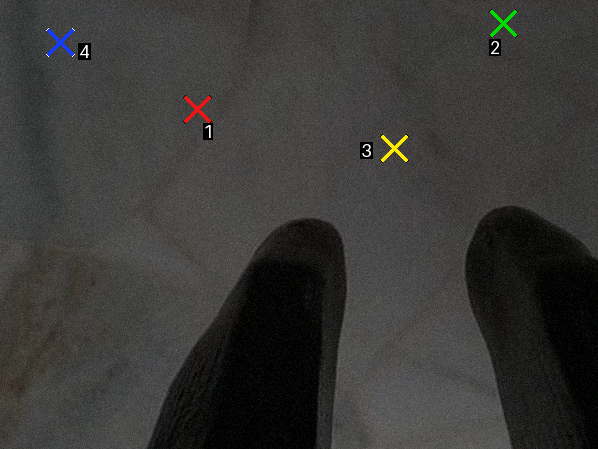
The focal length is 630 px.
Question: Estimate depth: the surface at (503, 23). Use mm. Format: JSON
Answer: {"value_mm": 634}

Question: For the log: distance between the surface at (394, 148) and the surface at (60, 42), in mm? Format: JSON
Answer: {"value_mm": 459}

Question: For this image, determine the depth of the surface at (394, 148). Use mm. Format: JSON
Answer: {"value_mm": 671}

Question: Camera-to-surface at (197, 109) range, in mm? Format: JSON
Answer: {"value_mm": 744}

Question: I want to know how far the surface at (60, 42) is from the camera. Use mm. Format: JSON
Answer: {"value_mm": 819}

